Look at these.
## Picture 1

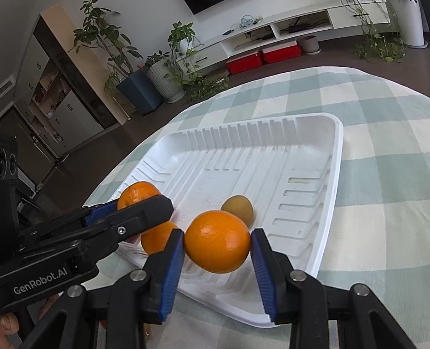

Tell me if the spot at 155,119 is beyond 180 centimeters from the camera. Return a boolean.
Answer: true
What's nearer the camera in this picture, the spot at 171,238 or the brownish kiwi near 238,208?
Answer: the spot at 171,238
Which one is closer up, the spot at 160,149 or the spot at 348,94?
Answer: the spot at 348,94
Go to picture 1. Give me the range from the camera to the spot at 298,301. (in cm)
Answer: 6.6 centimeters
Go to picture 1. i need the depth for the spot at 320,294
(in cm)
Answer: 6.4 centimeters
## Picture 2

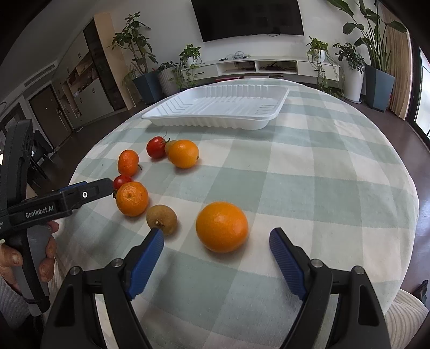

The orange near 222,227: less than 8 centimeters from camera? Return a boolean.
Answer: false
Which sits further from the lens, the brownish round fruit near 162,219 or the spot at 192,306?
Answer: the brownish round fruit near 162,219
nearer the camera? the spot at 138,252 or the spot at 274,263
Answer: the spot at 138,252
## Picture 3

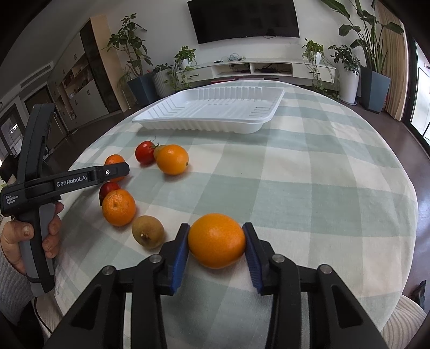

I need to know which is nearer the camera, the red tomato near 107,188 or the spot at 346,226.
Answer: the spot at 346,226
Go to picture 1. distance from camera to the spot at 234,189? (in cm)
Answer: 22.9 centimeters
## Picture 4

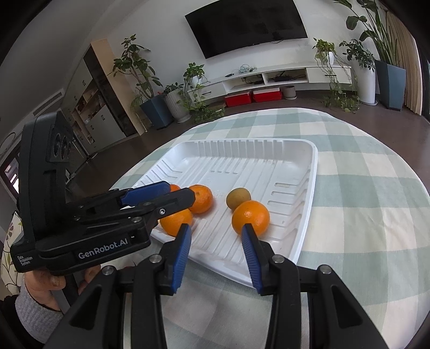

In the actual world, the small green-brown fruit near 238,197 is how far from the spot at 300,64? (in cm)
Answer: 198.5 centimeters
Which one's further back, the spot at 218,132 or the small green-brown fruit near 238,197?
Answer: the spot at 218,132
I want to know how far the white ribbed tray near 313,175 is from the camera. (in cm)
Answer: 15.4 centimeters
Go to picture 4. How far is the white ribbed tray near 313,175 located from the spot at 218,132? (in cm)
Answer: 27.2 centimeters
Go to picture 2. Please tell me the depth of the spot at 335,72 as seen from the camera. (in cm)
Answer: 114.1 centimeters
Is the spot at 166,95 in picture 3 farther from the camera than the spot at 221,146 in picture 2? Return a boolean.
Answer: true
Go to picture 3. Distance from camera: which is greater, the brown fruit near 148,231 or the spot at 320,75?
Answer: the spot at 320,75
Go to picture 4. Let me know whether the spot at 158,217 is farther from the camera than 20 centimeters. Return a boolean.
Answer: false
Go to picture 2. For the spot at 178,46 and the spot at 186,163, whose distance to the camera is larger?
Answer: the spot at 178,46
